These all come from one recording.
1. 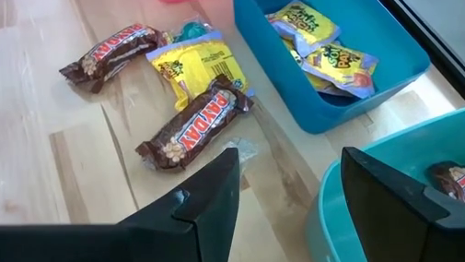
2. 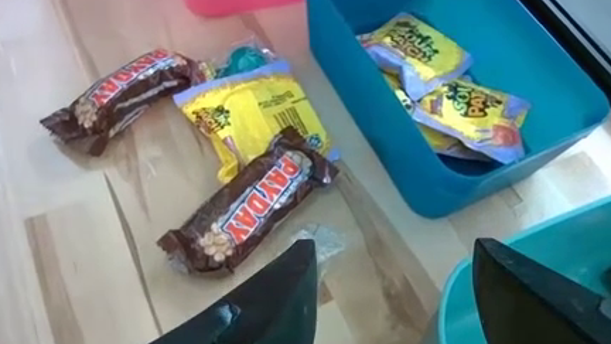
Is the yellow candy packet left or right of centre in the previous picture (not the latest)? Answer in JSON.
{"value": "right"}

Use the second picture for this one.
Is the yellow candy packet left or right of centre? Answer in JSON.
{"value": "right"}

